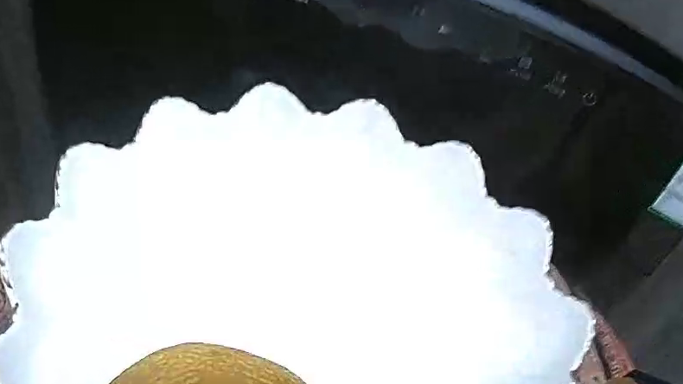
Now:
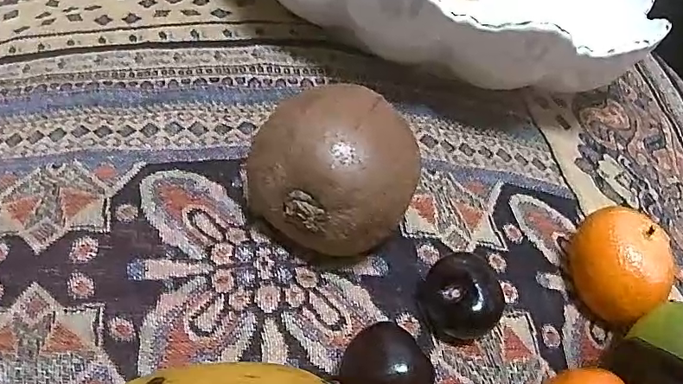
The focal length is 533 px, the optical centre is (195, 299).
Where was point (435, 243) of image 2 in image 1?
out of view
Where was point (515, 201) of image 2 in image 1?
out of view
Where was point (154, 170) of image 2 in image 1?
out of view
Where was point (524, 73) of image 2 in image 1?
out of view
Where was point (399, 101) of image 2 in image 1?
out of view
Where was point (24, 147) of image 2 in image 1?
out of view
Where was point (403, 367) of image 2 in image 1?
out of view
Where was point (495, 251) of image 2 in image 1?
out of view
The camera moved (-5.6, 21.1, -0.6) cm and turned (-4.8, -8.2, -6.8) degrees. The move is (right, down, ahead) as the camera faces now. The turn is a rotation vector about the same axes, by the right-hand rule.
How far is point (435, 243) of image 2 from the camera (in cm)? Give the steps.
Same point in image 1: out of view, so can't triangulate
Depth by eye ≈ 18.5 cm
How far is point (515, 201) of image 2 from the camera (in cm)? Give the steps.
Same point in image 1: out of view, so can't triangulate
Depth by eye ≈ 19.6 cm
